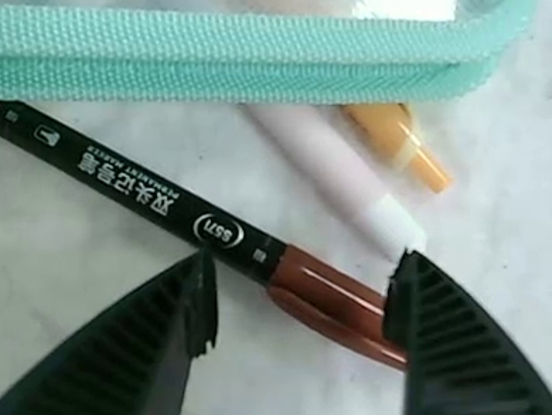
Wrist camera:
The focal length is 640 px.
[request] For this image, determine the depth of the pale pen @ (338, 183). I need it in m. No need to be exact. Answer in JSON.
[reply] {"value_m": 0.15}
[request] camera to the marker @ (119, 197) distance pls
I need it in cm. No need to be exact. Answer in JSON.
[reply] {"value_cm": 15}
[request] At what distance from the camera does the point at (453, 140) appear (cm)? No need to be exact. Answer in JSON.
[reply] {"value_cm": 16}
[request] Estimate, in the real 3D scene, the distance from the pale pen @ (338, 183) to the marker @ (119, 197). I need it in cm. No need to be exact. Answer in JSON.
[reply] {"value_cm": 5}
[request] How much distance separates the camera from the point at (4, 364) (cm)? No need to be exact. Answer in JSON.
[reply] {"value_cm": 14}
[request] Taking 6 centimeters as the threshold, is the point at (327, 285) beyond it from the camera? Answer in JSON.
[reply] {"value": true}
